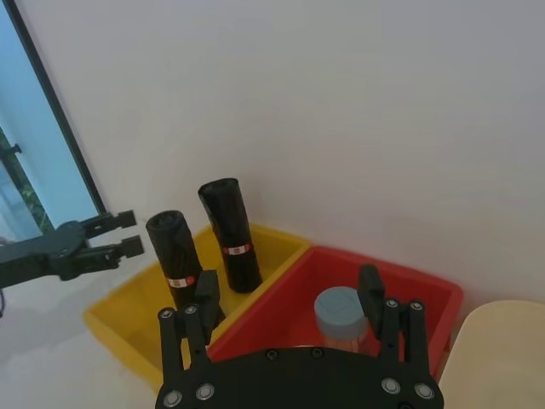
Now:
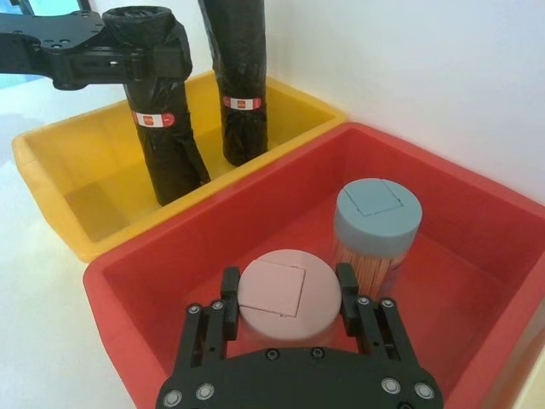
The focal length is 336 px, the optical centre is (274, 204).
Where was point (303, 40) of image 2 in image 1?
[269, 198]
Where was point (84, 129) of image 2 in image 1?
[127, 293]
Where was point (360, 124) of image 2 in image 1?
[320, 247]
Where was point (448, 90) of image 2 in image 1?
[366, 219]
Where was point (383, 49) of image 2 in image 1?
[321, 200]
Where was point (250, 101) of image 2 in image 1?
[242, 247]
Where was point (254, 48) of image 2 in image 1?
[239, 216]
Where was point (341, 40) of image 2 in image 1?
[293, 197]
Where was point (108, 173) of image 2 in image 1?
[145, 321]
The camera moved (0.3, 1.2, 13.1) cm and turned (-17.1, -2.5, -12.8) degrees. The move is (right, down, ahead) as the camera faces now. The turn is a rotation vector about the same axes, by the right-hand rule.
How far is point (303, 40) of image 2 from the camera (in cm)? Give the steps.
Same point in image 1: (269, 198)
Lens distortion: small
Corrected for the turn = (269, 198) rotated by (17.1, 2.5, 12.8) degrees = (297, 96)
Parallax in y = 96 − 40 = 56 px
Pixels from centre = 96 − 204 = -108 px
Depth = (focal length × move down − pixels from centre × move ahead) / parallax = (336 × 1.2 − (-108) × 13.1) / 56 = (403.2 − (-1414.8)) / 56 = 1818 / 56 = 32.5 cm
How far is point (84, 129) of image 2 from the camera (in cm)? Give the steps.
Same point in image 1: (127, 293)
Lens distortion: small
Corrected for the turn = (127, 293) rotated by (17.1, 2.5, 12.8) degrees = (142, 159)
Parallax in x = 142 − 84 = 58 px
Pixels from centre = 142 − 274 = -132 px
Depth = (focal length × move right − pixels from centre × move ahead) / parallax = (336 × 0.3 − (-132) × 13.1) / 58 = (100.8 − (-1729.2)) / 58 = 1830 / 58 = 31.6 cm
